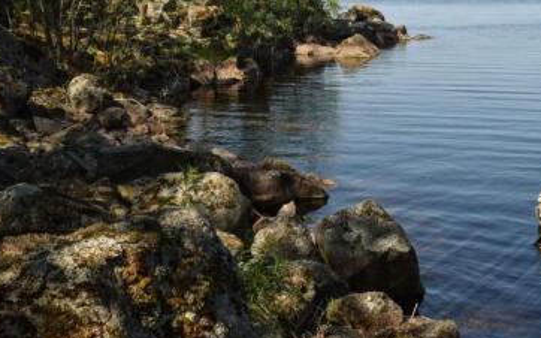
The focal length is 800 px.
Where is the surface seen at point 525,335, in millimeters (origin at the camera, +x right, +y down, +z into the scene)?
(4069, 2670, 12417)

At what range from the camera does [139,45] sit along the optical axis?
127 ft

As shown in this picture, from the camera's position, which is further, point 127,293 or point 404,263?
point 404,263

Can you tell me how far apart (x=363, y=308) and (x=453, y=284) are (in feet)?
11.7

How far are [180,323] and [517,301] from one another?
30.3 feet

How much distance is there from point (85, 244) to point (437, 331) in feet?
21.3

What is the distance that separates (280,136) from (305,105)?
7699 millimetres

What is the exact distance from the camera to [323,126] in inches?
1224

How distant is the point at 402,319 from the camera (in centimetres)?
1174

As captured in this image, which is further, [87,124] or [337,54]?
[337,54]

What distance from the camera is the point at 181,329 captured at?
622cm

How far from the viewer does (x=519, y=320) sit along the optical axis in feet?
42.6

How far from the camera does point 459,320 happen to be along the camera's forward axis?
1303 centimetres

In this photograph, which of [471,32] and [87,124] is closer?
[87,124]

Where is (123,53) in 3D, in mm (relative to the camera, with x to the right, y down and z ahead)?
(-6310, -5002, 35150)

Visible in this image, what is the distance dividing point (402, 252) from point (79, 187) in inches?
230

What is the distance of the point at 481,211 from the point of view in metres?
19.1

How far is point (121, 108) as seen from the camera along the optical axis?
93.2 feet

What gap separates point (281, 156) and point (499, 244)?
1036cm

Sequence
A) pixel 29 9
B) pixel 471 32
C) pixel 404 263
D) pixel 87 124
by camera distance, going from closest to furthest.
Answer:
pixel 404 263
pixel 87 124
pixel 29 9
pixel 471 32

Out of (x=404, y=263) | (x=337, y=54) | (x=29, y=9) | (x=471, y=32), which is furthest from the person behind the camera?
(x=471, y=32)

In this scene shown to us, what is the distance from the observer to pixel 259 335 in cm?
952

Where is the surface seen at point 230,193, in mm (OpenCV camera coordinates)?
(-746, 472, 15382)
